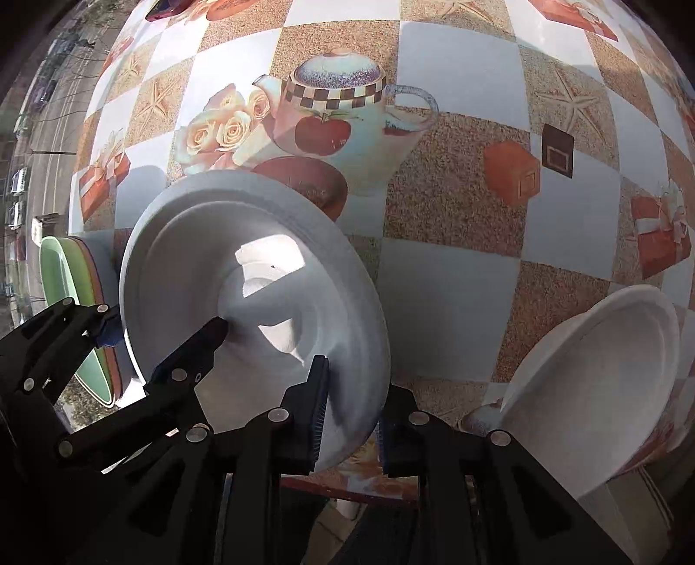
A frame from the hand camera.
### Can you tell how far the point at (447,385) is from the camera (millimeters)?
124 millimeters.

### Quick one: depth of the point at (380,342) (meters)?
0.078 meters.

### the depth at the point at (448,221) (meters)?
0.107 meters.

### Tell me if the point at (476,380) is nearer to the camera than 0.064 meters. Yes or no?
No.

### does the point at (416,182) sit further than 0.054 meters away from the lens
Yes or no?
Yes.

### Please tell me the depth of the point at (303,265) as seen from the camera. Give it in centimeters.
11.6 centimeters.

